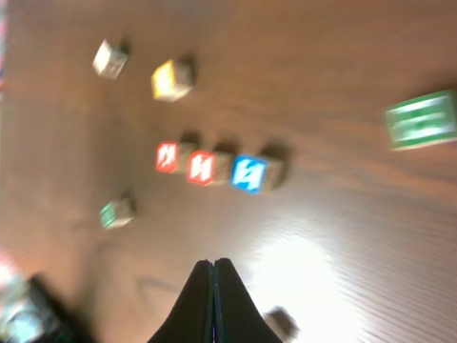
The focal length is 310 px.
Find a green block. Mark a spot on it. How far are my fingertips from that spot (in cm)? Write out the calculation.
Where the fingertips would meet: at (208, 283), depth ≈ 9.5 cm
Green block: at (425, 118), depth ≈ 19.0 cm
Ahead = object depth - fingertip depth = 19.0 - 9.5 = 9.5 cm
Right of the fingertips ≈ 13.4 cm
Down from the fingertips ≈ -6.7 cm
Distance = √(ahead² + right² + down²) = √(9.5² + 13.4² + (-6.7)²) = 17.7 cm
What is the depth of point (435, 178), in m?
0.21
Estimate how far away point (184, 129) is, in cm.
37.2
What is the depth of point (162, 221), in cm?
40.3
